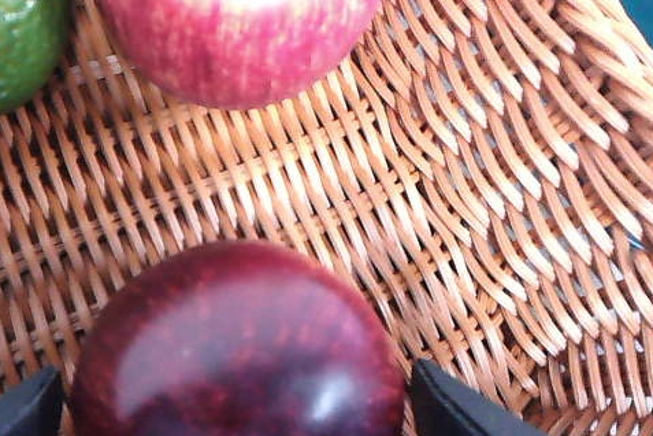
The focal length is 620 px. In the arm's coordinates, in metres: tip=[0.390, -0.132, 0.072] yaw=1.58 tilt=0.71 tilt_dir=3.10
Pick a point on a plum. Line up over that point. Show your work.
Plum: at (237, 403)
Spot straight below the gripper: (243, 380)
Offset right in the image ≈ -0.002 m
Offset up in the image ≈ -0.006 m
Image right, in the arm's axes = (cos(yaw), sin(yaw)) = (cos(1.58), sin(1.58)) = (-0.009, 1.000)
Image up, in the arm's axes = (-sin(yaw), cos(yaw)) = (-1.000, -0.009)
Move = offset right × image right + offset up × image up = -0.002 × (-0.009, 1.000) + (-0.006) × (-1.000, -0.009) = (0.006, -0.002) m
Goal = tip + move = (0.390, -0.132) + (0.006, -0.002) = (0.396, -0.134) m
Distance to move = √(0.006² + (-0.002)²) = 0.006 m
Lined up before the move (within 0.02 m)? 0.006 < 0.02, so yes
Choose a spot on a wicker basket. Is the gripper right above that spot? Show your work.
Wicker basket: at (448, 177)
Spot straight below the gripper: (243, 380)
Offset right in the image ≈ 0.058 m
Offset up in the image ≈ 0.057 m
Image right, in the arm's axes = (cos(yaw), sin(yaw)) = (cos(1.58), sin(1.58)) = (-0.009, 1.000)
Image up, in the arm's axes = (-sin(yaw), cos(yaw)) = (-1.000, -0.009)
Move = offset right × image right + offset up × image up = 0.058 × (-0.009, 1.000) + 0.057 × (-1.000, -0.009) = (-0.058, 0.057) m
Goal = tip + move = (0.390, -0.132) + (-0.058, 0.057) = (0.332, -0.075) m
Distance to move = √((-0.058)² + 0.057²) = 0.081 m
Lined up (within 0.02 m)? 0.081 ≥ 0.02, so no
